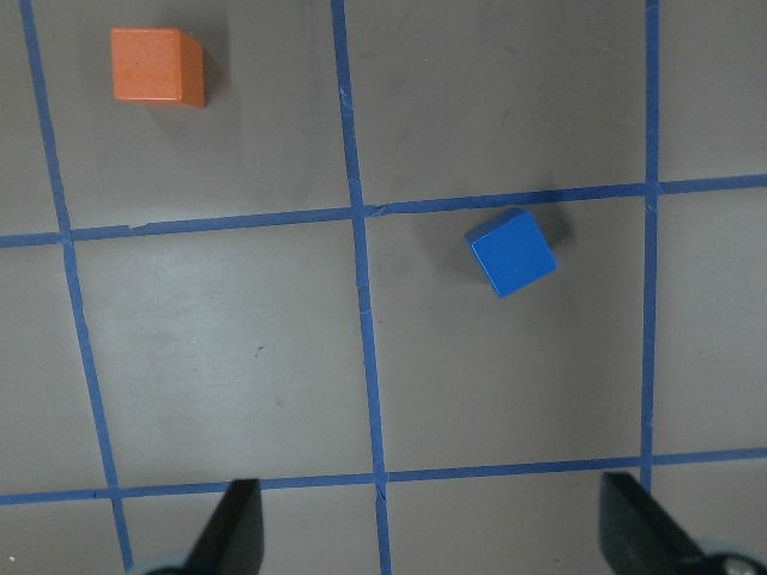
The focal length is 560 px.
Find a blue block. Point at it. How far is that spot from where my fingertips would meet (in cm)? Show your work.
Where the fingertips would meet: at (426, 488), depth ≈ 16.0 cm
Blue block: at (509, 248), depth ≈ 41.1 cm
Forward = object depth − fingertip depth = 41.1 − 16.0 = 25.1 cm
Right of the fingertips ≈ 7.9 cm
Down from the fingertips ≈ -8.6 cm
Total distance = √(forward² + right² + down²) = √(25.1² + 7.9² + (-8.6)²) = 27.7 cm
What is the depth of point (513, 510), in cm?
51.0
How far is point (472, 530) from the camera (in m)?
0.515
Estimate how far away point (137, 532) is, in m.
0.523
